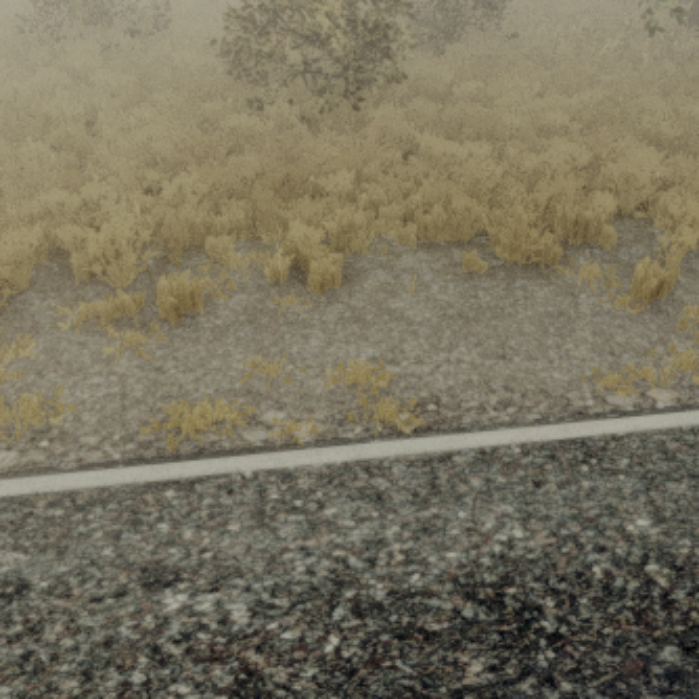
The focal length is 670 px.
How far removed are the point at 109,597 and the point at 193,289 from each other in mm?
3144

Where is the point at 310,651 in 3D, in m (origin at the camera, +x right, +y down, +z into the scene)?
(-0.20, 1.56, 3.55)

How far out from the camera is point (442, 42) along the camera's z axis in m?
15.0

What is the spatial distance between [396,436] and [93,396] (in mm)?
2474

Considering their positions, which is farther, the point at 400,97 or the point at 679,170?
the point at 400,97

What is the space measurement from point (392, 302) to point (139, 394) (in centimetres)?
259

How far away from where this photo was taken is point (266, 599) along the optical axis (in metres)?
3.79

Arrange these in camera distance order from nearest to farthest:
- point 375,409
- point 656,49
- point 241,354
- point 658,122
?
point 375,409, point 241,354, point 658,122, point 656,49

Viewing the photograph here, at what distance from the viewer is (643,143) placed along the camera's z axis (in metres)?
9.96

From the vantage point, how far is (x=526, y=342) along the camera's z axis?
20.3ft

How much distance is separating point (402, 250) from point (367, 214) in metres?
0.59

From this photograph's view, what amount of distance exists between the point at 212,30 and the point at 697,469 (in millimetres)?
14499

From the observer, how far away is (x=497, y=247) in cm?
693

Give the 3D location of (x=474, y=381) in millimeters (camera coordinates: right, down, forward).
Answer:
(1050, 260, 5702)

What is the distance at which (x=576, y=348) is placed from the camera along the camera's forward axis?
613 cm

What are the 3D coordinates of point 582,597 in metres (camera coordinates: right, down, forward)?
(1.31, 1.38, 3.86)

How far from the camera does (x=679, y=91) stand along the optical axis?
1162 cm

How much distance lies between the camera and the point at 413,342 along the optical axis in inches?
241

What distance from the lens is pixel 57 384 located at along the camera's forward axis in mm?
5525

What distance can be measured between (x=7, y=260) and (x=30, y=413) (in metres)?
2.01

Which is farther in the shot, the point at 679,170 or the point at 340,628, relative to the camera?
the point at 679,170

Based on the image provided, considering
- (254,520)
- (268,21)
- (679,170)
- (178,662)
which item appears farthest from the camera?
(268,21)
